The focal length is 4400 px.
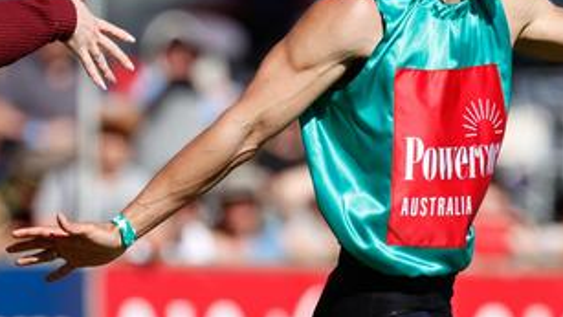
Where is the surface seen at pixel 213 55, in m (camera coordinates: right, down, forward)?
(-0.43, -0.65, 27.71)

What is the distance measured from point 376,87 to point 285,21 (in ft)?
87.9

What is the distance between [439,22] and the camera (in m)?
10.4

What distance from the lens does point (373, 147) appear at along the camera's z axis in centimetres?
1036

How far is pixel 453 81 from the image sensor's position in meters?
10.4

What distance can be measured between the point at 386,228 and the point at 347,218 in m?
0.09

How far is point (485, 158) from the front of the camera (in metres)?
10.5

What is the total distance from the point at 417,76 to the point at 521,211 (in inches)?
586

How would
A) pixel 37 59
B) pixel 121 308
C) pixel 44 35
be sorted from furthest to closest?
pixel 37 59
pixel 121 308
pixel 44 35

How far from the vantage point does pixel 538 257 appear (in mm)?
18245

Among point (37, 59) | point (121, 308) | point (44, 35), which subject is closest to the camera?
point (44, 35)

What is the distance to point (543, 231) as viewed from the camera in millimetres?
21433

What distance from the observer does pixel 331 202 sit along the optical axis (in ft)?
33.9

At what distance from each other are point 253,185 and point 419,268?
1126 centimetres

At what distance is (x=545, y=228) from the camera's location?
74.2ft

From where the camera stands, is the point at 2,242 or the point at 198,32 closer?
the point at 2,242

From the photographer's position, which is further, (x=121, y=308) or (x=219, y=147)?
(x=121, y=308)

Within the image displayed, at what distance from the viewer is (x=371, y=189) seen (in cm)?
1035

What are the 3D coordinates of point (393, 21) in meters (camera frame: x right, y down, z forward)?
(0.26, -0.32, 10.30)

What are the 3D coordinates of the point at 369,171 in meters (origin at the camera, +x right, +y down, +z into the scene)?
(0.21, 0.03, 10.38)

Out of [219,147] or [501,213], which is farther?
[501,213]

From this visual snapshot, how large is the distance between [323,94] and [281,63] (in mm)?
218

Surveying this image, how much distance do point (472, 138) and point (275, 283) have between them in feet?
24.8
